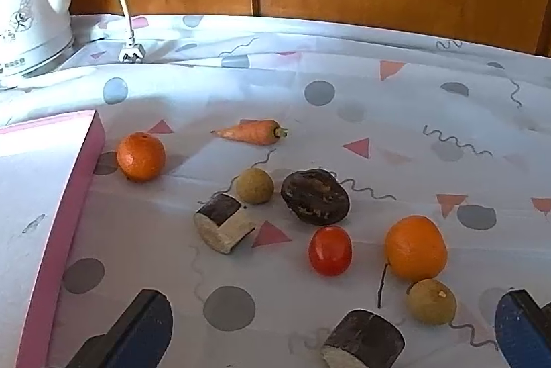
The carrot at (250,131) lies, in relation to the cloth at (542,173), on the left side of it in the image.
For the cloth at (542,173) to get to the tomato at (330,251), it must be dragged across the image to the left.
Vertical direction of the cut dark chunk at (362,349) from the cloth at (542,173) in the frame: down
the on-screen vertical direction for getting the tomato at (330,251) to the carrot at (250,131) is up
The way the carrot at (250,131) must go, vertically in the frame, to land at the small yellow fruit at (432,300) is down.
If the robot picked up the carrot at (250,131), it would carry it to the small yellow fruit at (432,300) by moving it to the right in the frame.
